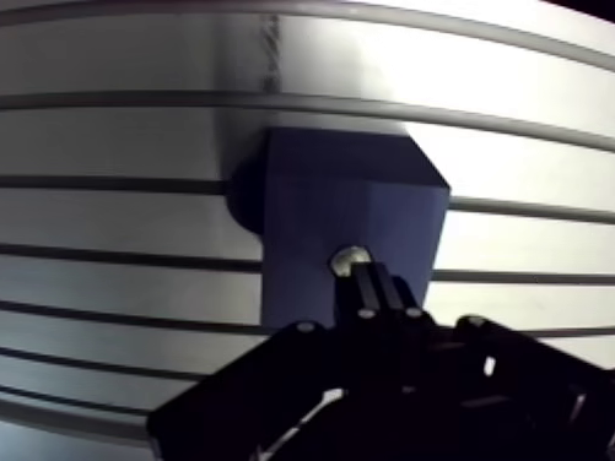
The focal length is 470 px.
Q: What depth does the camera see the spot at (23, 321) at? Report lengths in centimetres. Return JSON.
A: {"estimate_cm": 29.8}
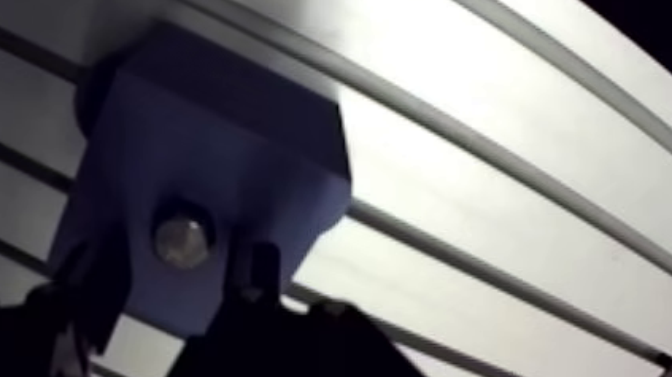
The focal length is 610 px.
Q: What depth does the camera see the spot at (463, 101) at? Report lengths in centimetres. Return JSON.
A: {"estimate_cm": 23.9}
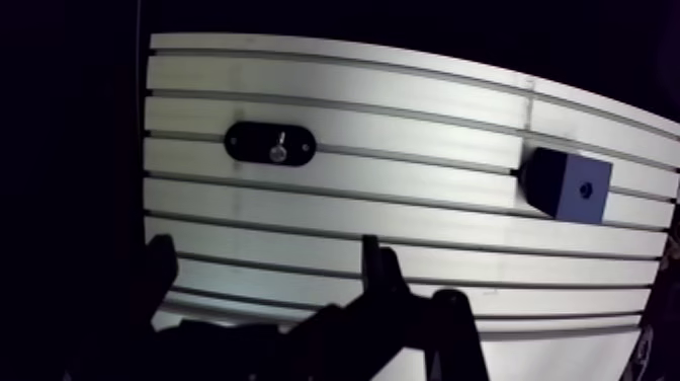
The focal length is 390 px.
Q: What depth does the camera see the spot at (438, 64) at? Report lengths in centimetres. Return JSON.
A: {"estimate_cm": 41.4}
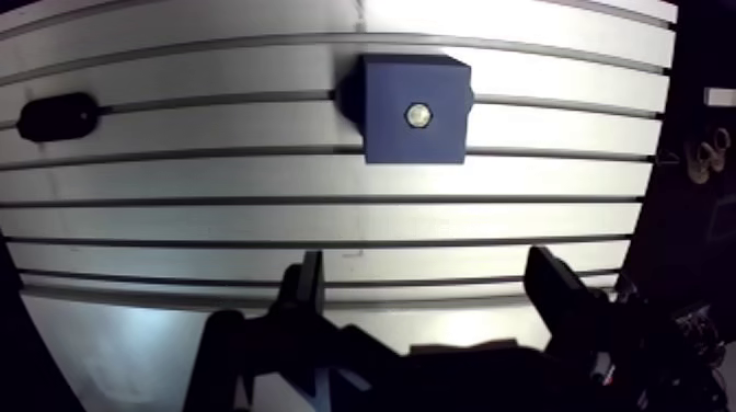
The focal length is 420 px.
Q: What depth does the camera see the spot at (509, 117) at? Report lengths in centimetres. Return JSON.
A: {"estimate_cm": 36.0}
